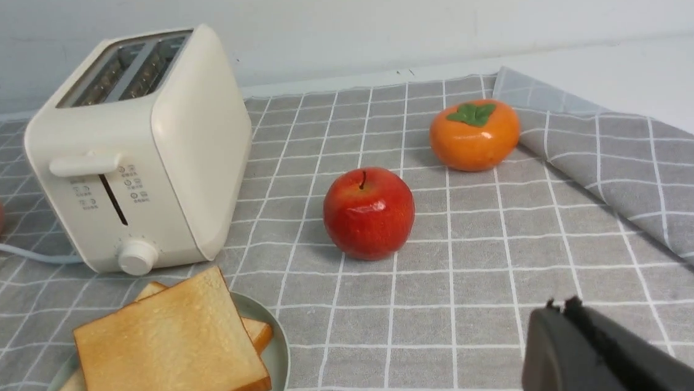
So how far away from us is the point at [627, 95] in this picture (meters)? 0.65 m
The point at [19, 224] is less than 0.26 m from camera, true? no
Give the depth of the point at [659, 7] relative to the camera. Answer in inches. 28 in
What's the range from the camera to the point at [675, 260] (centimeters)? 44 cm
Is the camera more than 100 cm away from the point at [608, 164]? no
